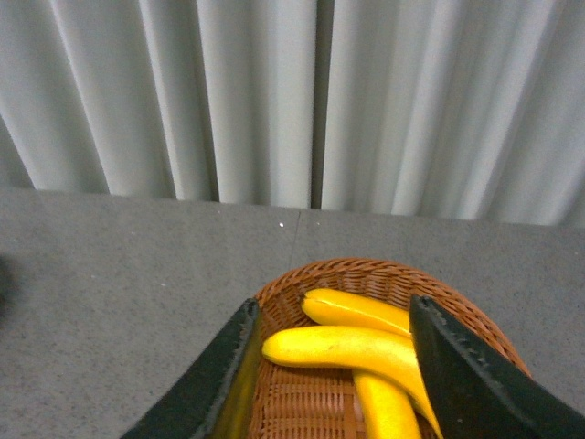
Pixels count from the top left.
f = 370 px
Prompt: Tell me the distance from the viewpoint to the spot at pixel (24, 129). Report lengths in cm. Leave out the unit.
Response: 59.9

Prompt: How far off is the spot at pixel (24, 129) from the spot at pixel (102, 110) (cm)? Leave out the unit.
Response: 15.6

Prompt: Estimate how far from the lens the spot at pixel (77, 191) is. Report lengths in cm. Leave out the unit.
Response: 68.0

Prompt: If you stretched a string from the spot at pixel (392, 390) straight to the spot at pixel (259, 199), how long would it be (cm)? Leave out the unit.
Response: 42.6

Prompt: Order the spot at pixel (259, 199) and the spot at pixel (547, 16) by distance to the camera: which is closest?
Response: spot at pixel (547, 16)

Prompt: Camera-to-spot at pixel (422, 215) range (cm)? Leave out the unit.
Response: 62.1

